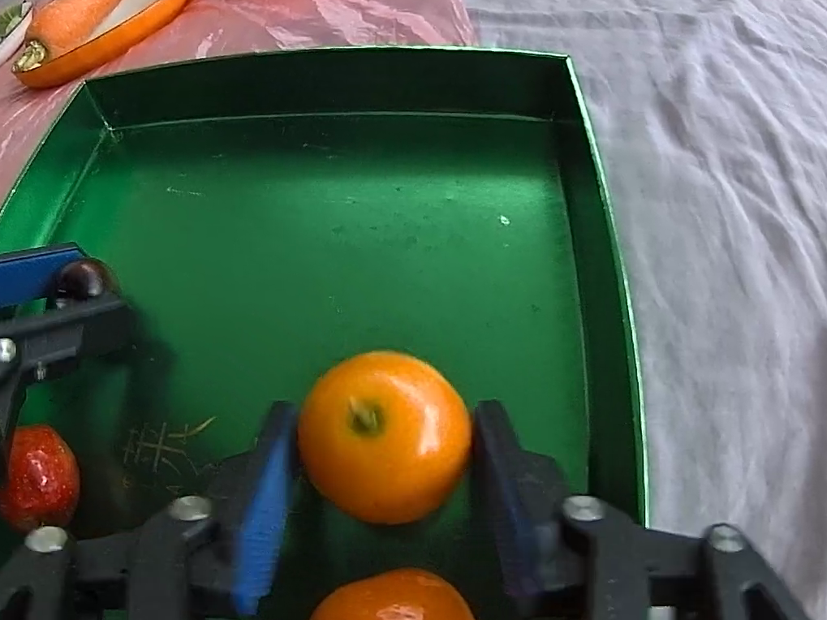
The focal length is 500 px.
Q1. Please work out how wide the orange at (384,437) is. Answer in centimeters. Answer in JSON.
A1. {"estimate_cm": 3.8}

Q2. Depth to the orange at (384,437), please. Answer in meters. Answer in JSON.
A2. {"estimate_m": 0.096}

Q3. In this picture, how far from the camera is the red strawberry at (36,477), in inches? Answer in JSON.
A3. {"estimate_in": 4.2}

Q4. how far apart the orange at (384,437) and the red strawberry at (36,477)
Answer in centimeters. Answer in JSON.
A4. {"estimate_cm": 10.1}

